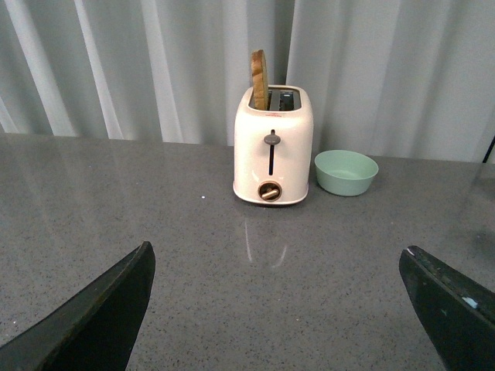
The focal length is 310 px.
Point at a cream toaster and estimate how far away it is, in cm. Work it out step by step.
Pixel: (274, 137)
Edge pixels: (234, 143), (311, 146)
Span in pixels = sqrt((311 - 234)**2 + (146 - 143)**2) = 77 px
Physical span ~ 12.1 cm
Depth = focal length * physical span / span in pixels = 310 * 12.1 / 77 = 48.7 cm
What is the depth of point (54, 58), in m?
0.710
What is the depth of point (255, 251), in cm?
45.1
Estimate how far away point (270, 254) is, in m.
0.446
